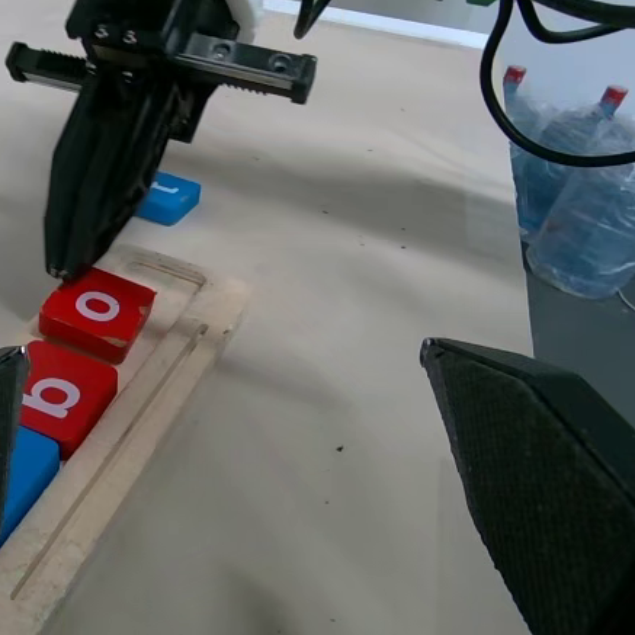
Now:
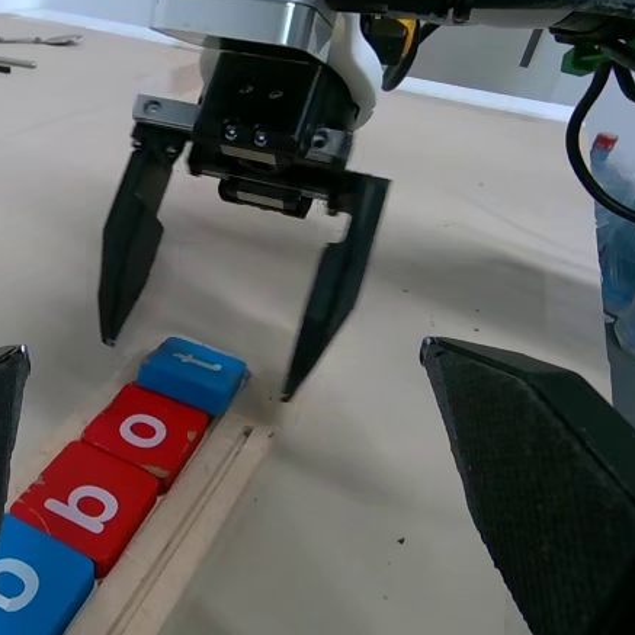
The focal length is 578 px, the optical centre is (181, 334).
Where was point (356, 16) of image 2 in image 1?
out of view
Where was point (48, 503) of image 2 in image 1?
hidden
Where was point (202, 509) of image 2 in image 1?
[158, 401]
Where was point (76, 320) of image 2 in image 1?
[16, 240]
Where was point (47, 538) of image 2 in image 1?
hidden
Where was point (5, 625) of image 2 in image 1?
out of view
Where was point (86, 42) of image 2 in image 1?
out of view
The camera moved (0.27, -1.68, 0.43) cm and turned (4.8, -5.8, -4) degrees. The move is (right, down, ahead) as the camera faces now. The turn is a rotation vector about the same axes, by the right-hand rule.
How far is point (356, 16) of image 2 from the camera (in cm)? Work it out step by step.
Match in image 1: out of view, so can't triangulate
Depth ≈ 16.8 cm
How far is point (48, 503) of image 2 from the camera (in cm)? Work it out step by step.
Match in image 1: hidden, so can't triangulate
Depth ≈ 15.5 cm
